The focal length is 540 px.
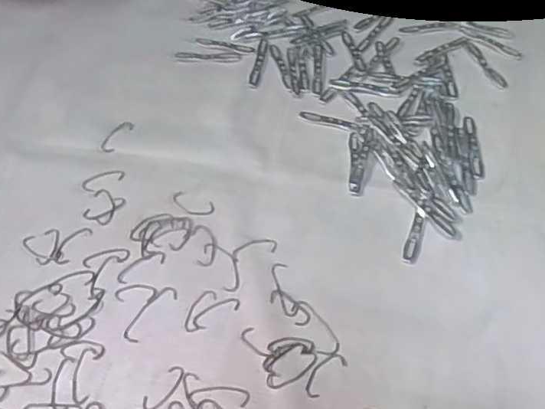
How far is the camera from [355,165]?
473 millimetres

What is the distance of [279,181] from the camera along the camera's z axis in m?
0.474

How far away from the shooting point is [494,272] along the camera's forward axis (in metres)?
0.411

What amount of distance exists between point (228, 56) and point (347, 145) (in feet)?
0.588

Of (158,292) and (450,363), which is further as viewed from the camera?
(158,292)

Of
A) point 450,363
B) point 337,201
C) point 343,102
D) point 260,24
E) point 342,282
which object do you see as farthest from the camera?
point 260,24

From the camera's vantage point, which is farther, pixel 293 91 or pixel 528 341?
pixel 293 91

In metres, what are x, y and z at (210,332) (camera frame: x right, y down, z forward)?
(-0.045, 0.095, 0.395)

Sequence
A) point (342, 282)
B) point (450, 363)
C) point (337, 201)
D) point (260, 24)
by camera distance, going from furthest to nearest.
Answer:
point (260, 24) > point (337, 201) > point (342, 282) > point (450, 363)

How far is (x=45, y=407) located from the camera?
371 mm

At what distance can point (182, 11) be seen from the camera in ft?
2.051

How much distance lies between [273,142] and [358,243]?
0.131 metres

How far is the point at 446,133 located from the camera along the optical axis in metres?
0.487

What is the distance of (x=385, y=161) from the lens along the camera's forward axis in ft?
1.545

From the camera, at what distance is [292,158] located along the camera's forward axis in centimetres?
48.7

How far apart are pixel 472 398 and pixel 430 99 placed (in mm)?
280

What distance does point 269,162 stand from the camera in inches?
19.16

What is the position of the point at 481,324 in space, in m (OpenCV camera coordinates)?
(0.151, 0.087, 0.388)

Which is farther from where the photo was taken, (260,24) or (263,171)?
(260,24)

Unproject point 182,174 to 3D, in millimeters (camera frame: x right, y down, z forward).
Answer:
(-81, -27, 483)

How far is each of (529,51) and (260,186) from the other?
31.2cm

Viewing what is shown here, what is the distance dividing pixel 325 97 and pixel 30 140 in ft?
0.961

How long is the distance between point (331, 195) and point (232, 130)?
4.77 inches
